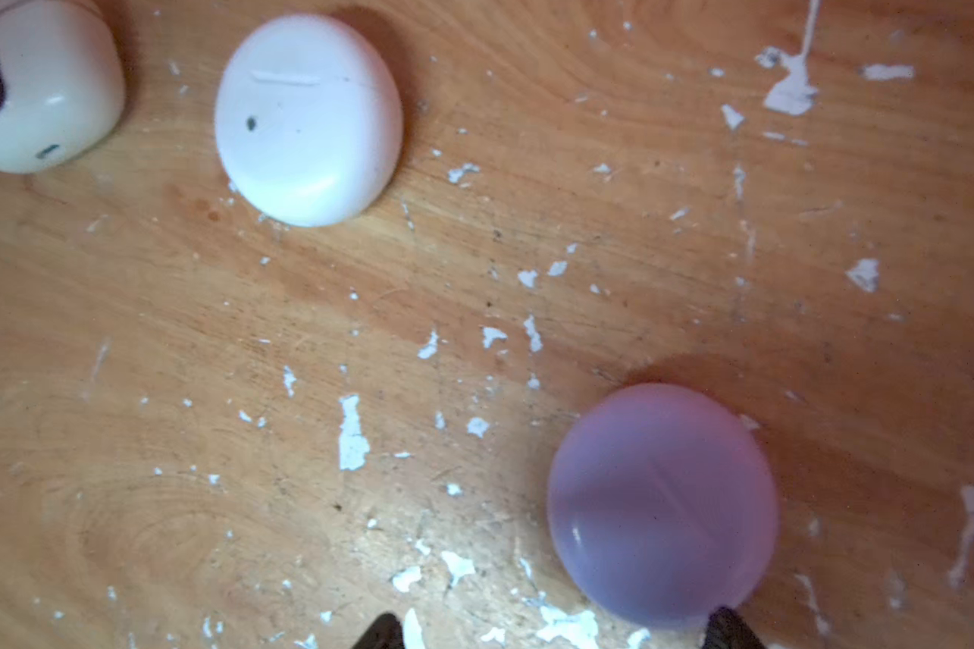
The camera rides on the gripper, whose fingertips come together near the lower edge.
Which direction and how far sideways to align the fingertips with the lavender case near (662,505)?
Right: 2.3 cm.
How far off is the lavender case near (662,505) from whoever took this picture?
About 10.6 cm.
